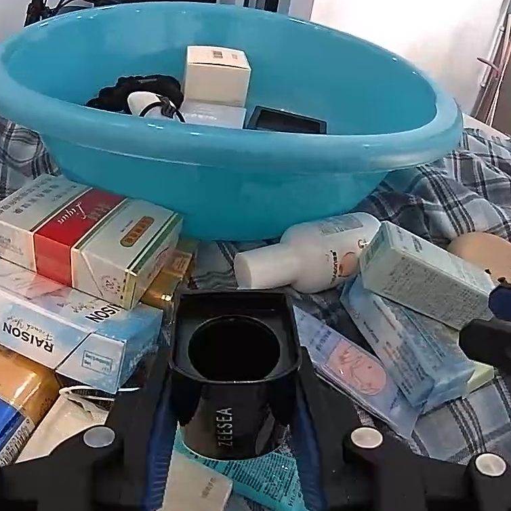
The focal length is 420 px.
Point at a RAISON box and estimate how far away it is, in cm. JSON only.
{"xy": [42, 321], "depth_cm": 14.3}
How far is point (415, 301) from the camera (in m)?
0.199
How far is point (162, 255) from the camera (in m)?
0.196
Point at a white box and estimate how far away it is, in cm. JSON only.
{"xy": [215, 72], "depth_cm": 34.8}
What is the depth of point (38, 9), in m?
0.661
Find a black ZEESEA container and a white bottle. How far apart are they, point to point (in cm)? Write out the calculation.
Black ZEESEA container: at (234, 369), depth: about 11.3 cm
White bottle: at (307, 251), depth: about 21.5 cm
Gap in the image plane: about 5.0 cm
Depth gap = 21.5 - 11.3 = 10.2 cm
Total distance = sqrt(gap in the image plane^2 + depth gap^2) = sqrt(5.0^2 + 10.2^2) = 11.4 cm
